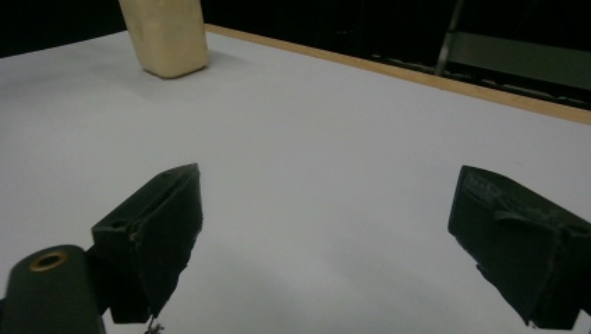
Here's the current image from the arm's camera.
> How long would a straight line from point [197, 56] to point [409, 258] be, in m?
0.378
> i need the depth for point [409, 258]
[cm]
19.9
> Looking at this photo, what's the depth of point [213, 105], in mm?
364
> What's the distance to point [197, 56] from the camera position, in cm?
42.5
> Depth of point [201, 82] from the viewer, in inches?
16.3
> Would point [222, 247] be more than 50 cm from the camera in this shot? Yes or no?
no
